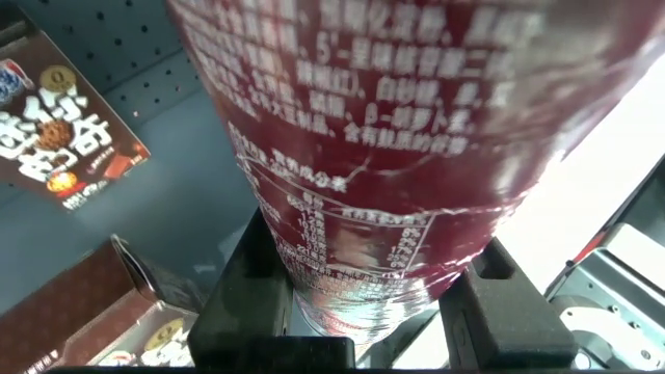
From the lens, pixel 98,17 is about 260 mm away.
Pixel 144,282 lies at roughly 144 mm from the camera.
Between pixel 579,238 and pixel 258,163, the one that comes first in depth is pixel 258,163.
